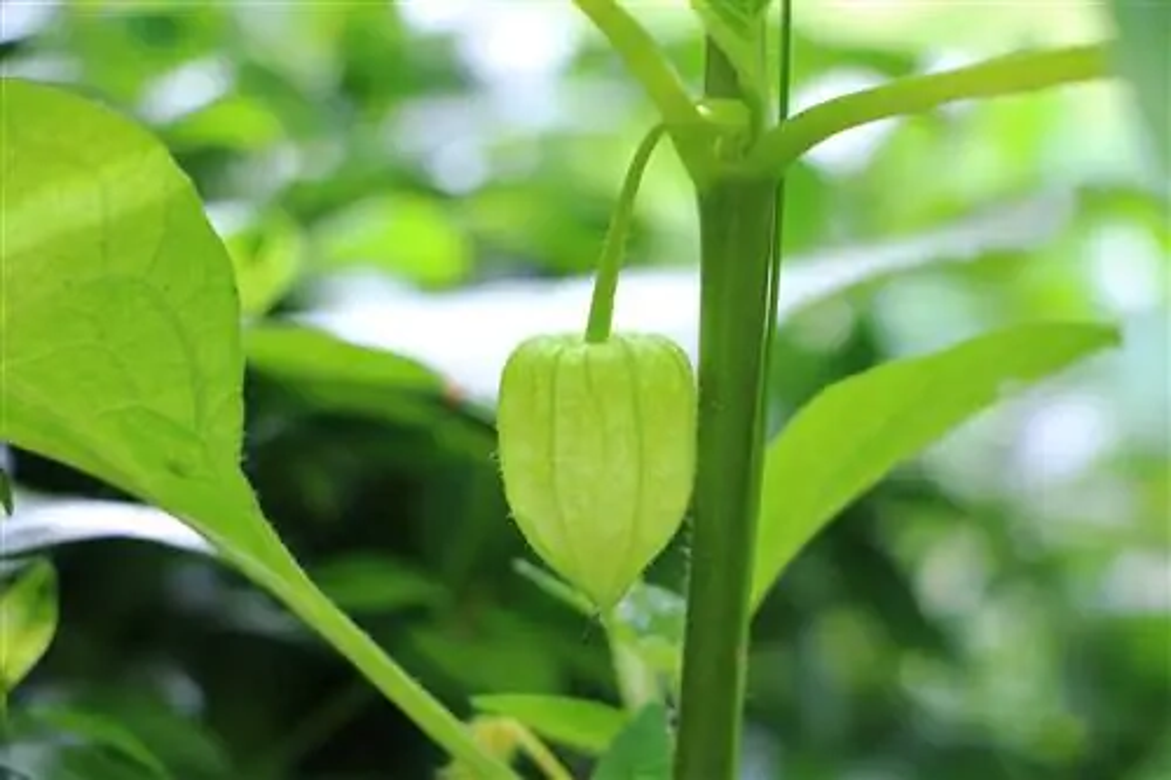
the depth at the spot at [532, 474], in inches? Just the number.

13.9

I'd like the distance from the camera to the green leaf at pixel [893, 427]. Report lengths in inches. Just the number.

16.0

For my depth test, please say which of the spot at [923, 404] and the unripe physalis fruit at pixel [598, 453] is the farther object.

spot at [923, 404]

depth check: the spot at [1144, 99] beyond the vertical stem at pixel [617, 242]? True or false?

False

i need the depth for the green stem at pixel [923, 97]
Report lengths in inches. Just the number.

13.6

Estimate the distance that separates the spot at [532, 474] and the green stem at pixel [923, 97]. Report lengths in inches. Just the number.

2.3

